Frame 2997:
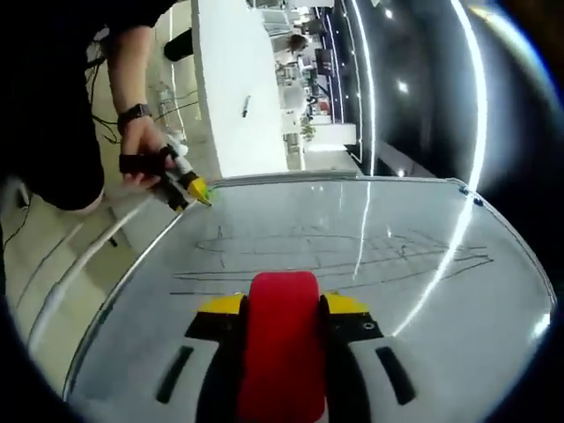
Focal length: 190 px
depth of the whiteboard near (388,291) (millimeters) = 126
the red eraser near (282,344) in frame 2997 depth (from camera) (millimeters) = 77
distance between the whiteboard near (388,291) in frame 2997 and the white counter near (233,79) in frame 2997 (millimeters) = 680
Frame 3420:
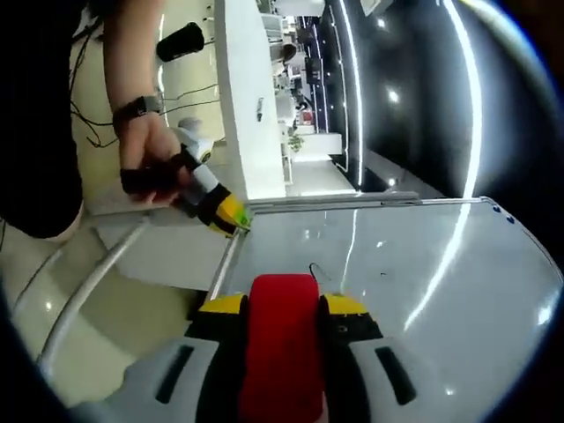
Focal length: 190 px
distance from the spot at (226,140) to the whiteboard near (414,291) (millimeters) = 353
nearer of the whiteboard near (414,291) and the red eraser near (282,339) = red eraser
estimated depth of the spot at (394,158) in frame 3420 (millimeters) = 2817
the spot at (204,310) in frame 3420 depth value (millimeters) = 82
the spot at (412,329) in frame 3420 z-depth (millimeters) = 90
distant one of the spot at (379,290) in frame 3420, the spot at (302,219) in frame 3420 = spot at (302,219) in frame 3420
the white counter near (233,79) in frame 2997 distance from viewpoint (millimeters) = 489
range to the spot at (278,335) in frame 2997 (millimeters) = 80
